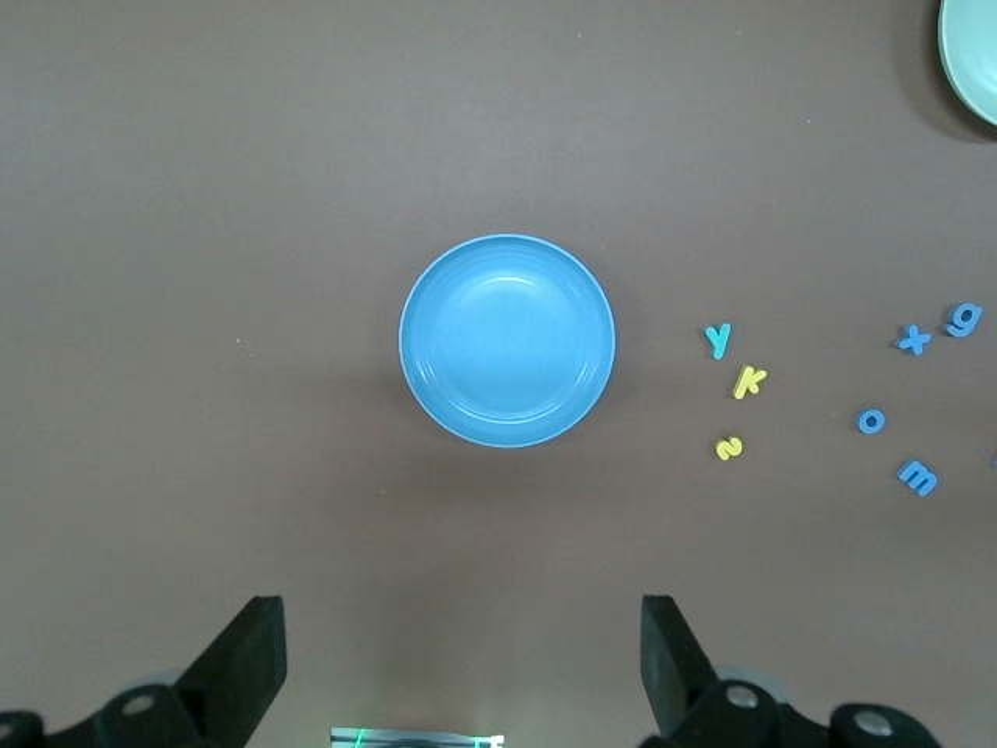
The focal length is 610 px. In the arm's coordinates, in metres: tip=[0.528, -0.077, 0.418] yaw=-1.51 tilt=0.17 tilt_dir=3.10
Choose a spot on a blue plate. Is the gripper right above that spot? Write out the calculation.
Blue plate: pixel (507, 335)
Going straight down, the gripper lands at: (499, 334)
Offset right in the picture: about 0.007 m
Offset up in the picture: about -0.001 m
Picture right, in the arm's axes = (cos(yaw), sin(yaw)) = (cos(-1.51), sin(-1.51)) = (0.061, -0.998)
Picture up, in the arm's axes = (-sin(yaw), cos(yaw)) = (0.998, 0.061)
Move = offset right * picture right + offset up * picture up = 0.007 * (0.061, -0.998) + (-0.001) * (0.998, 0.061) = (-0.001, -0.007) m
New position = tip + move = (0.528, -0.077) + (-0.001, -0.007) = (0.527, -0.084) m
Distance to move = sqrt((-0.001)^2 + (-0.007)^2) = 0.007 m
Lined up (within 0.02 m)? 0.007 < 0.02, so yes
